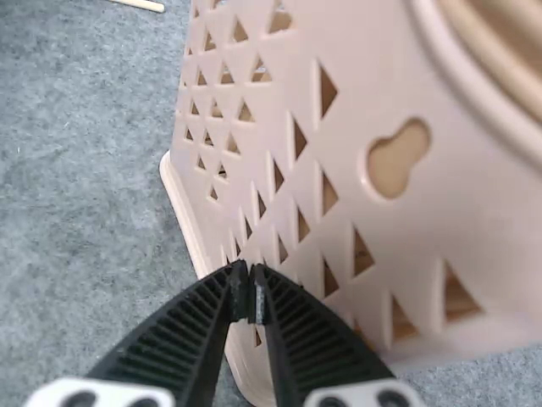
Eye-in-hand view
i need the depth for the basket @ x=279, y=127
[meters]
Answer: About 0.106 m
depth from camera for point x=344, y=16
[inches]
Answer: About 3.2 in
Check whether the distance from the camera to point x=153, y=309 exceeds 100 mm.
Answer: Yep
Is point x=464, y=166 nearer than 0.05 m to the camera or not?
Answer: Nope
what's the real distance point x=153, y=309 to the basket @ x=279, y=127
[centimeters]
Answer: About 11.5 cm
